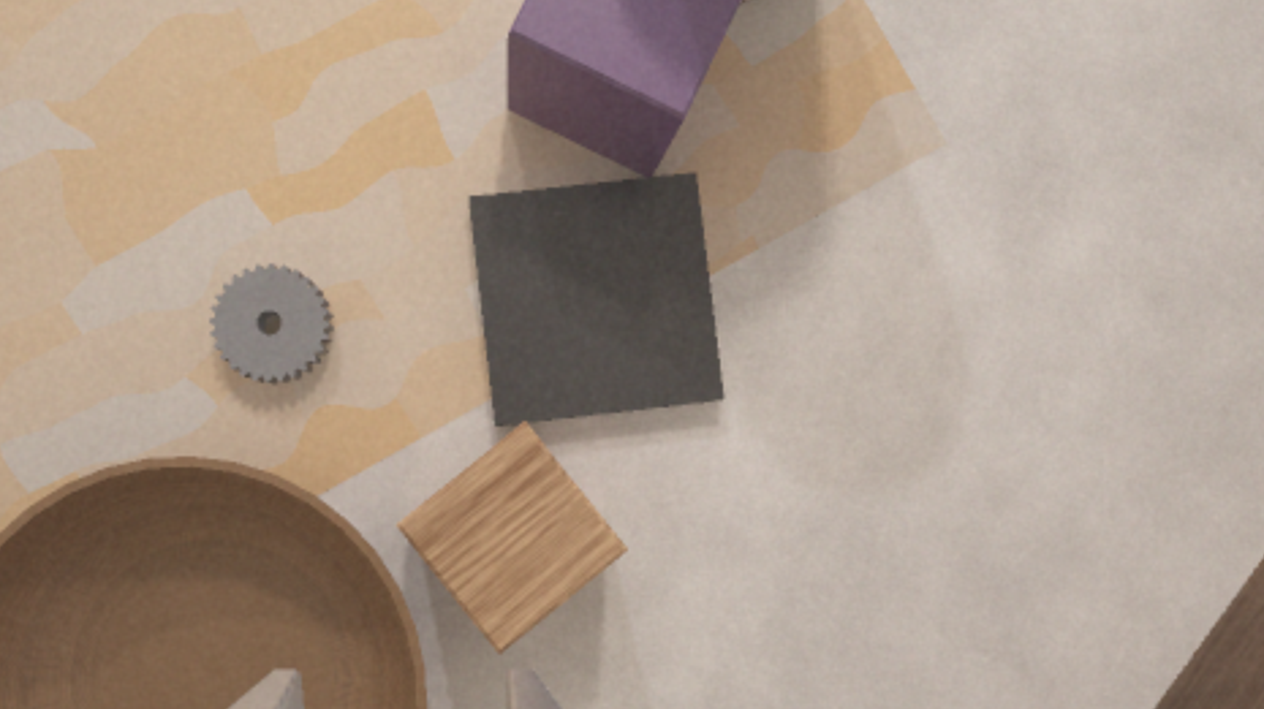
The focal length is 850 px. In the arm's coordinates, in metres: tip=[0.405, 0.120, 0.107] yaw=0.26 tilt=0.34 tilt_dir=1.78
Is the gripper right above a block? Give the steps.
Block: at (626, 20)
Where the gripper would land: (450, 576)
Error right in the image ≈ 0.051 m
Error up in the image ≈ 0.163 m
Image right, in the arm's axes = (cos(yaw), sin(yaw)) = (cos(0.26), sin(0.26)) = (0.966, 0.257)
Image up, in the arm's axes = (-sin(yaw), cos(yaw)) = (-0.257, 0.966)
Move = error right × image right + error up × image up = 0.051 × (0.966, 0.257) + 0.163 × (-0.257, 0.966) = (0.007, 0.171) m
Target = tip + move = (0.405, 0.120) + (0.007, 0.171) = (0.412, 0.291) m
Length of the move = √(0.007² + 0.171²) = 0.171 m
Lined up (within 0.02 m)? 0.171 ≥ 0.02, so no
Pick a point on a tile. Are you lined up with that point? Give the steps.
Tile: at (596, 300)
Where the gripper would land: (450, 576)
Error right in the image ≈ 0.048 m
Error up in the image ≈ 0.093 m
Image right, in the arm's axes = (cos(yaw), sin(yaw)) = (cos(0.26), sin(0.26)) = (0.966, 0.257)
Image up, in the arm's axes = (-sin(yaw), cos(yaw)) = (-0.257, 0.966)
Move = error right × image right + error up × image up = 0.048 × (0.966, 0.257) + 0.093 × (-0.257, 0.966) = (0.022, 0.102) m
Target = tip + move = (0.405, 0.120) + (0.022, 0.102) = (0.427, 0.222) m
Length of the move = √(0.022² + 0.102²) = 0.104 m
Lined up (within 0.02 m)? 0.104 ≥ 0.02, so no
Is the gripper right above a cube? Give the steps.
Cube: at (512, 536)
Where the gripper would land: (450, 576)
Error right in the image ≈ 0.020 m
Error up in the image ≈ 0.018 m
Image right, in the arm's axes = (cos(yaw), sin(yaw)) = (cos(0.26), sin(0.26)) = (0.966, 0.257)
Image up, in the arm's axes = (-sin(yaw), cos(yaw)) = (-0.257, 0.966)
Move = error right × image right + error up × image up = 0.020 × (0.966, 0.257) + 0.018 × (-0.257, 0.966) = (0.015, 0.023) m
Target = tip + move = (0.405, 0.120) + (0.015, 0.023) = (0.420, 0.143) m
Length of the move = √(0.015² + 0.023²) = 0.027 m
Lined up (within 0.02 m)? 0.027 ≥ 0.02, so no
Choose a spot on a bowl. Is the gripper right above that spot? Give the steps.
Bowl: at (159, 656)
Where the gripper would land: (450, 576)
Error right in the image ≈ -0.095 m
Error up in the image ≈ -0.026 m
Image right, in the arm's axes = (cos(yaw), sin(yaw)) = (cos(0.26), sin(0.26)) = (0.966, 0.257)
Image up, in the arm's axes = (-sin(yaw), cos(yaw)) = (-0.257, 0.966)
Move = error right × image right + error up × image up = -0.095 × (0.966, 0.257) + (-0.026) × (-0.257, 0.966) = (-0.085, -0.050) m
Target = tip + move = (0.405, 0.120) + (-0.085, -0.050) = (0.320, 0.070) m
Length of the move = √((-0.085)² + (-0.050)²) = 0.099 m
Lined up (within 0.02 m)? 0.099 ≥ 0.02, so no
